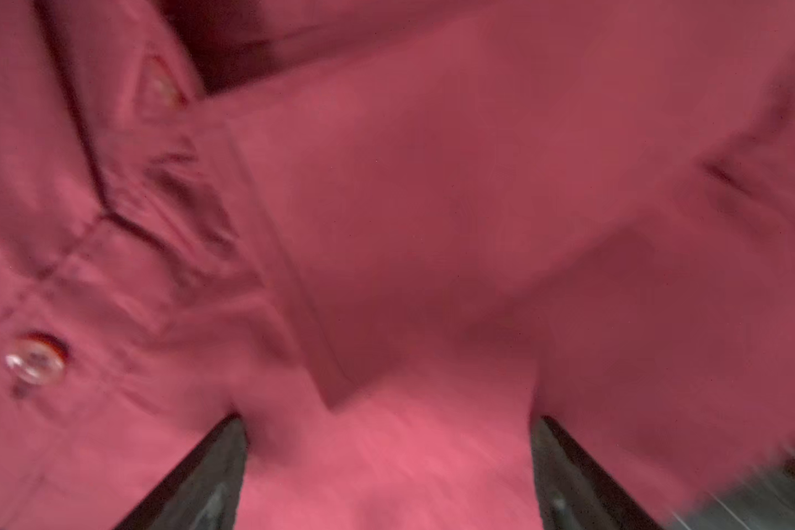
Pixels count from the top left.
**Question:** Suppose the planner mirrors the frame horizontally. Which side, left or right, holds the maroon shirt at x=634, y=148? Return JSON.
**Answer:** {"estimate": "left"}

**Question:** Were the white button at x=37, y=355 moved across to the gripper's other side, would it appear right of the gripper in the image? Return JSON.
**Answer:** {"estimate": "yes"}

